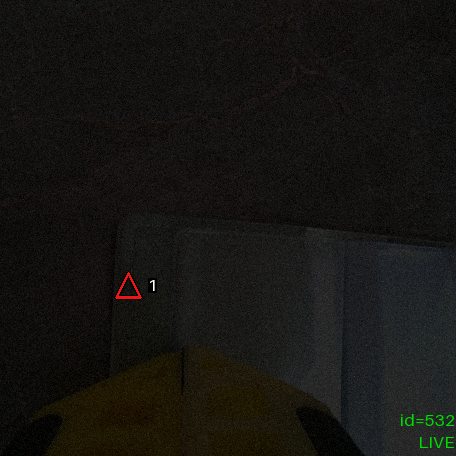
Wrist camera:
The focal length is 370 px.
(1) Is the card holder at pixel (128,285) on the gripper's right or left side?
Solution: Left.
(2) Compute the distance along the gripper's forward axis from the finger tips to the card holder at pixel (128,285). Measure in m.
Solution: 0.008 m.
